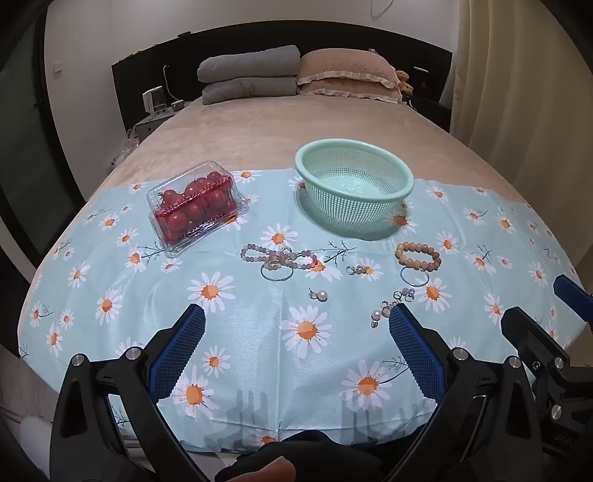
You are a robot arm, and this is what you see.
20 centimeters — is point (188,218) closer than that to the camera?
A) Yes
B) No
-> B
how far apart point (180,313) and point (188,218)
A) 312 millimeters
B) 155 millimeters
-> B
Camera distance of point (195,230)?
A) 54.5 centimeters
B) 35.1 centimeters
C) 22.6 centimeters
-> B
